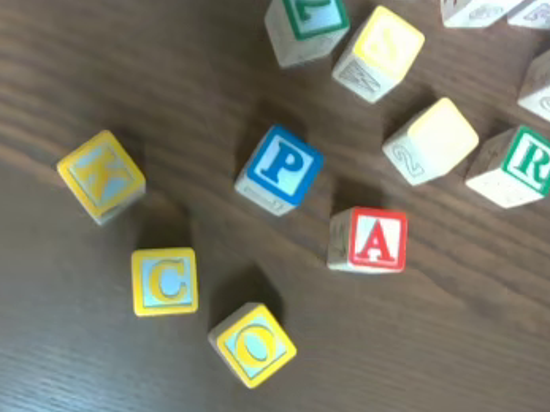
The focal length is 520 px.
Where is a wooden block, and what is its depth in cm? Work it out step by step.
Pixel: (99, 171)
Opposite edges: (80, 147), (125, 207)
Size in the image = sqrt((125 - 80)**2 + (207 - 147)**2) = 75 px
Physical size ~ 3.4 cm
Depth = focal length * physical size / size in the image = 520 * 3.4 / 75 = 23.6 cm
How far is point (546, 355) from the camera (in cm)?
29.7
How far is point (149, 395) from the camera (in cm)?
26.6
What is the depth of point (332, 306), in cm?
28.0
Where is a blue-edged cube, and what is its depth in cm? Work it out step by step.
Pixel: (286, 162)
Opposite edges: (252, 154), (308, 191)
Size in the image = sqrt((308 - 252)**2 + (191 - 154)**2) = 67 px
Physical size ~ 3.2 cm
Depth = focal length * physical size / size in the image = 520 * 3.2 / 67 = 24.8 cm
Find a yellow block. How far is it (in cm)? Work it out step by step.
Pixel: (390, 40)
Opposite edges: (363, 27), (414, 59)
Size in the image = sqrt((414 - 363)**2 + (59 - 27)**2) = 60 px
Physical size ~ 3.1 cm
Depth = focal length * physical size / size in the image = 520 * 3.1 / 60 = 26.9 cm
